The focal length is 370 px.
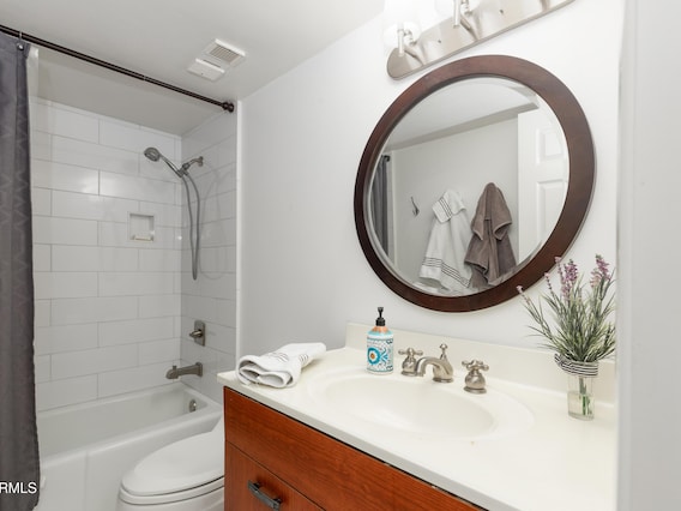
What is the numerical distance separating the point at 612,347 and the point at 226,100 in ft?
6.55

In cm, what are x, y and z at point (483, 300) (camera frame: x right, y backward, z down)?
(39, -104, 12)

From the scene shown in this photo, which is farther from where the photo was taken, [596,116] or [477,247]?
[477,247]

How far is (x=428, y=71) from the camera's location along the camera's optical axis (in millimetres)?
1192

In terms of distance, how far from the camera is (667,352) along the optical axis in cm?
23

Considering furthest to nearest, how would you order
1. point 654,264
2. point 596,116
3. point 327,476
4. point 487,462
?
1. point 596,116
2. point 327,476
3. point 487,462
4. point 654,264

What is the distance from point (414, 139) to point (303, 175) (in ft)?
1.85

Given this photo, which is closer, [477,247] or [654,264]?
[654,264]

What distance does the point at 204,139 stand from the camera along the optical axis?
2303mm

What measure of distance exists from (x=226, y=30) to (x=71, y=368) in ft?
6.45

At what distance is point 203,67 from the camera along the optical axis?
1.67m

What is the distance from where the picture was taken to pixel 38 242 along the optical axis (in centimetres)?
201

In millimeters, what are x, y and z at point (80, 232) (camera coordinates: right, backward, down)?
(-1498, -2143, -136)

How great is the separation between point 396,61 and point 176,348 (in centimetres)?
219

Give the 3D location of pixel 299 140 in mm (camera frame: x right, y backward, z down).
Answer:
(-183, -1647, -504)

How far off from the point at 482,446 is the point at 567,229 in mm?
569

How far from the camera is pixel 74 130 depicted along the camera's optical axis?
6.94 feet

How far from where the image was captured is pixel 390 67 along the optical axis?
4.19 ft

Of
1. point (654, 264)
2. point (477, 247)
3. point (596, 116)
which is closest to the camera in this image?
point (654, 264)

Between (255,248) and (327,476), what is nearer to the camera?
(327,476)

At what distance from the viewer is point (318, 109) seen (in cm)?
156

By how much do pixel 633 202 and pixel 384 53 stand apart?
1.28 m

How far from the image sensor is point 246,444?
0.93 meters
